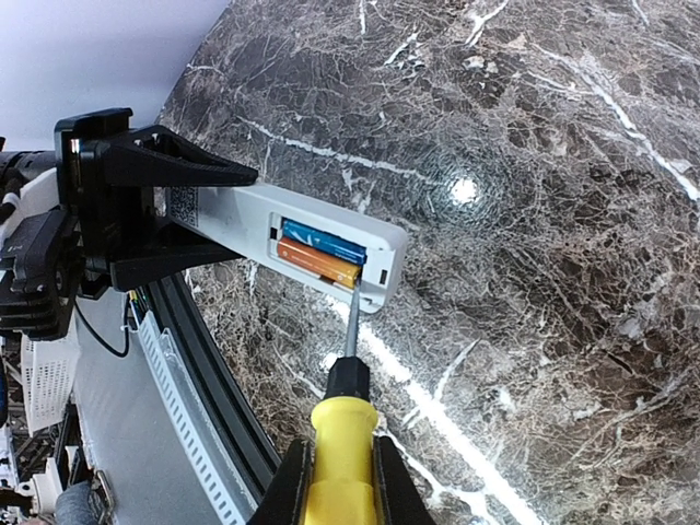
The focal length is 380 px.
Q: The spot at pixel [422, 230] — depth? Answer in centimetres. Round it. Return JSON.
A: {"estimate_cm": 24}
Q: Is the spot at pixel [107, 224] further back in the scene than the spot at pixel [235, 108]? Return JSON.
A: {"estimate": false}
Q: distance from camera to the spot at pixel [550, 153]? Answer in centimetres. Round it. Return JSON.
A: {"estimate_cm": 19}
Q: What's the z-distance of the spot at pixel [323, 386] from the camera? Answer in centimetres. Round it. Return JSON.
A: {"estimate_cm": 26}
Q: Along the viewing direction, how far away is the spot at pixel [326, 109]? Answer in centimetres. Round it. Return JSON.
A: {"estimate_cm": 31}
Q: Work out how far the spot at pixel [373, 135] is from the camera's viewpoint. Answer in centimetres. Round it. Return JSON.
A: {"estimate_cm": 28}
